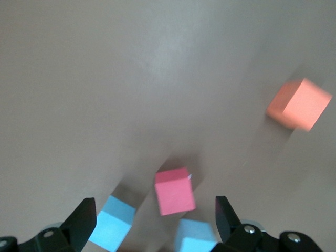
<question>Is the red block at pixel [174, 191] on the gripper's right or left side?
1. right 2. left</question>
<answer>1</answer>
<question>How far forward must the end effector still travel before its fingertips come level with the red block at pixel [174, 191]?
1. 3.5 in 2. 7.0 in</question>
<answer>2</answer>
